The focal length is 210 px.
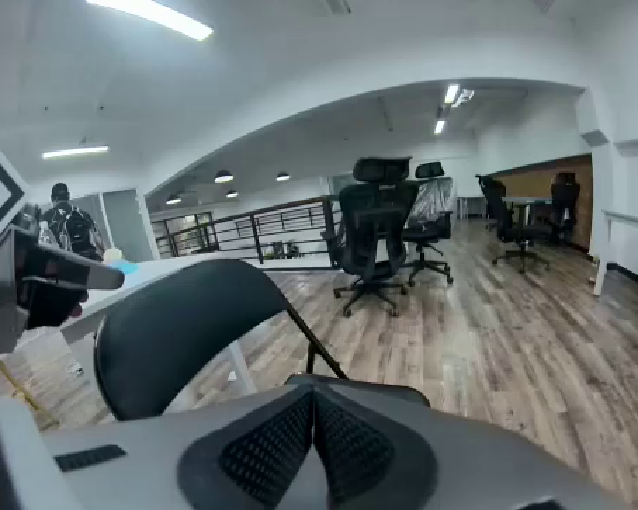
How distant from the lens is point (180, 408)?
86.2cm

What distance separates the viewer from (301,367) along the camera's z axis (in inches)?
44.46

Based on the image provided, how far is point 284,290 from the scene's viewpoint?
2.49 meters

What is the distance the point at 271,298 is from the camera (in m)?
0.52

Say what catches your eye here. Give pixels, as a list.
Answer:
- backrest [174, 328]
